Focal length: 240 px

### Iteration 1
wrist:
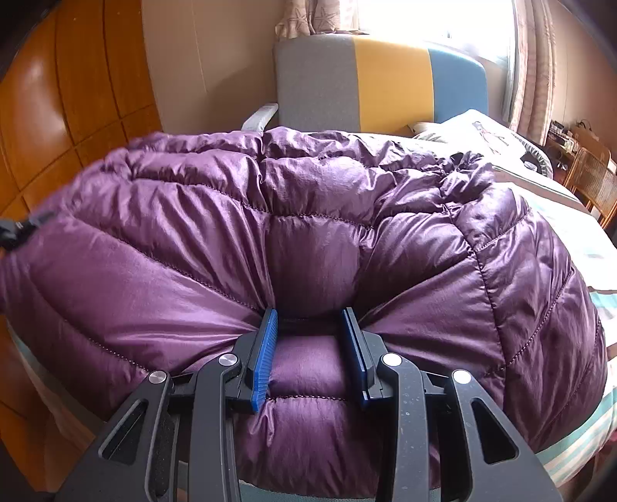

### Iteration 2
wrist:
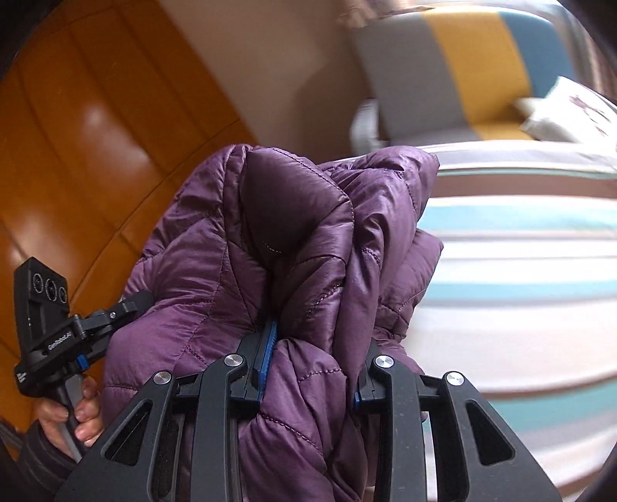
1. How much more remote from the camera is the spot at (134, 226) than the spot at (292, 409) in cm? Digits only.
73
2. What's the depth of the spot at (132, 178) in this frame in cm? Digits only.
78
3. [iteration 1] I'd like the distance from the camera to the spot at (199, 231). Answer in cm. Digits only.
12
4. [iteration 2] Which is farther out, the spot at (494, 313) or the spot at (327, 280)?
spot at (494, 313)
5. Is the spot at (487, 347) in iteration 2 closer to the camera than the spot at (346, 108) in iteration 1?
yep
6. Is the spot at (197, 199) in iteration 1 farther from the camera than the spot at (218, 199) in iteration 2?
nope
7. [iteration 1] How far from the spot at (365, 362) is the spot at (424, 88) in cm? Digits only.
122
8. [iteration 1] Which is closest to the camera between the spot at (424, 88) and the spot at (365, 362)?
spot at (365, 362)
